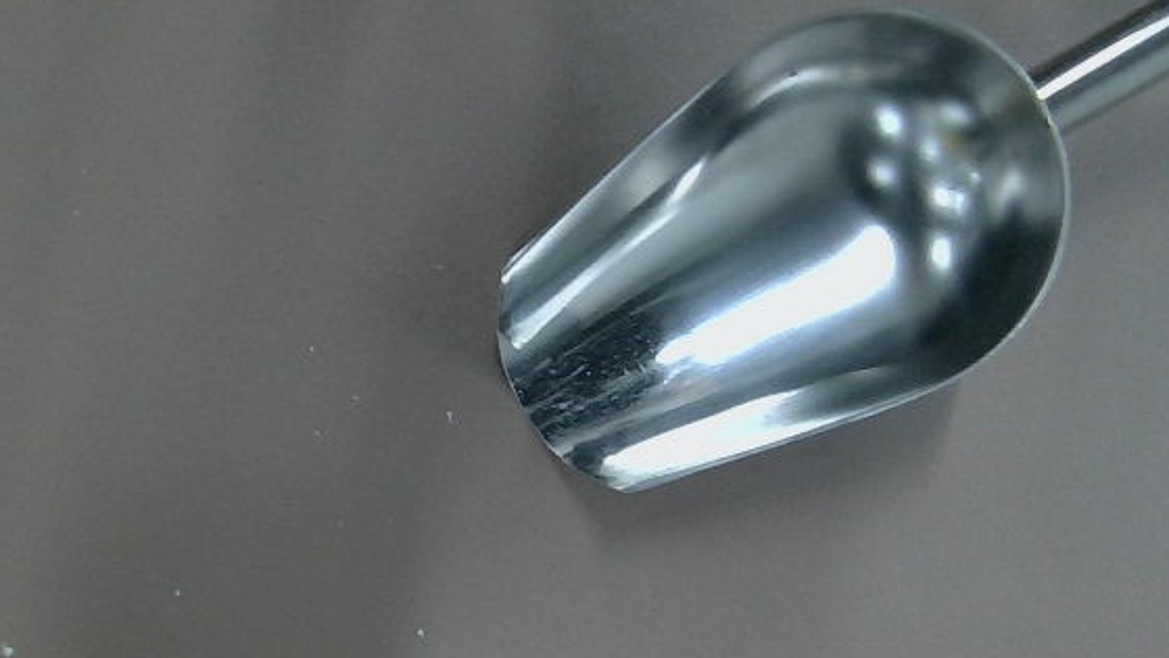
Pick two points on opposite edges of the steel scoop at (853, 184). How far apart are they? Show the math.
Real size: about 9.7 cm
Edge pixels: (801, 27), (923, 393)
Size in pixels = sqrt((923 - 801)^2 + (393 - 27)^2) = 386 px
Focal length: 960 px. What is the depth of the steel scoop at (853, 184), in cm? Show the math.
Distance = focal length * real size / size in pixels = 960 * 9.7 / 386 = 24.1 cm
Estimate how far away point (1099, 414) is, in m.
0.28
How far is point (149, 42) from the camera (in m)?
0.28
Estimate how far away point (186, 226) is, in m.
0.28
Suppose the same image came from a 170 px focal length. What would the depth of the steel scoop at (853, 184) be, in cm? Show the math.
Distance = focal length * real size / size in pixels = 170 * 9.7 / 386 = 4.3 cm
